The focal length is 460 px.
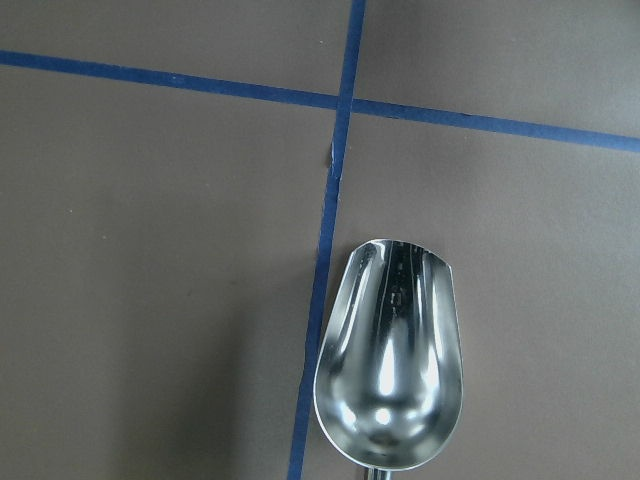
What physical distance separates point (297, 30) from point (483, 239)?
20.1 cm

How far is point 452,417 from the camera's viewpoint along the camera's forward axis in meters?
0.310

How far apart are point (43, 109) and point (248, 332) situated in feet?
0.706

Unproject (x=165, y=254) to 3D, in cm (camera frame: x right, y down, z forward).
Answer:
(-11.2, 1.1, 33.1)

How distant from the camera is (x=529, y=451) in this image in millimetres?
343

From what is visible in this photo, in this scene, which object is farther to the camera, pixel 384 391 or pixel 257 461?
pixel 257 461

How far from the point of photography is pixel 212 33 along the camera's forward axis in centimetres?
32.9

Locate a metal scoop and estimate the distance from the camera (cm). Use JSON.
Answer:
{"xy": [389, 350], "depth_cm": 31.6}

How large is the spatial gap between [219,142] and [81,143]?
0.098 metres

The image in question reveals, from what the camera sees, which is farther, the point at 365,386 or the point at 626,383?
the point at 626,383

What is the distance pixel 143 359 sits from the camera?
33.3 centimetres

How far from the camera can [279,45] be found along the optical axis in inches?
12.99

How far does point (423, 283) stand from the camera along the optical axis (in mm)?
323

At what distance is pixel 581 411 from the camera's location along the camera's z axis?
1.125 feet

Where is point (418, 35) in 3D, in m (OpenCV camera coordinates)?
(0.070, -0.146, 0.332)

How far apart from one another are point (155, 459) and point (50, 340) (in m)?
0.114

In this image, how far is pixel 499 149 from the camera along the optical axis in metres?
0.335
